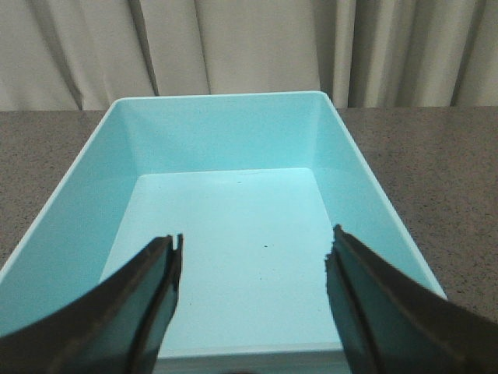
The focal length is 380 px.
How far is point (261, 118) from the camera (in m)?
0.447
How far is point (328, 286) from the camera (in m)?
0.114
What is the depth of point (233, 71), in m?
0.625
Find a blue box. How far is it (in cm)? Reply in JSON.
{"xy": [253, 174], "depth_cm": 47.6}
